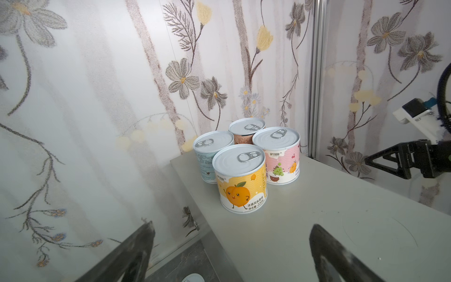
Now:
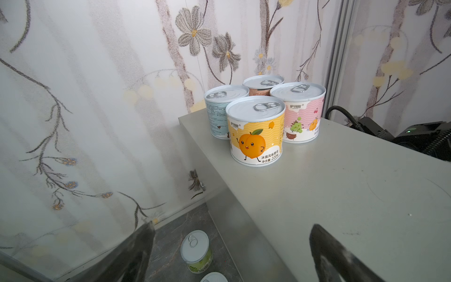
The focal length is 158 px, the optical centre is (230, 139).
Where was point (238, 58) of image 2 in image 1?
[225, 97]
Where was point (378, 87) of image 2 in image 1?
[354, 112]
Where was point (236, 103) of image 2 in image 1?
[221, 152]
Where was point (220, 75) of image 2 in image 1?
[209, 113]
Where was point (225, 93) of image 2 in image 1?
[212, 140]
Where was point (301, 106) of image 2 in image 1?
[279, 154]
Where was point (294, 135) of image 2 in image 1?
[277, 178]
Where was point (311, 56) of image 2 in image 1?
[292, 88]
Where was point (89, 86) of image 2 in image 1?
[83, 137]
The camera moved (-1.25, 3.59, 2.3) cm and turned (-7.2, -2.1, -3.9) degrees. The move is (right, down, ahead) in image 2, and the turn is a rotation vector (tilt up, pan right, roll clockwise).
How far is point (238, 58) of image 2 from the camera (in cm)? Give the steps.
In image 1: (225, 97)
Lens distortion: small, but non-square pixels can throw off triangulation
Estimated depth ~ 49.9 cm
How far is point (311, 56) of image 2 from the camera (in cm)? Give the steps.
In image 1: (292, 88)
Lens distortion: small, but non-square pixels can throw off triangulation
Estimated depth ~ 64.4 cm
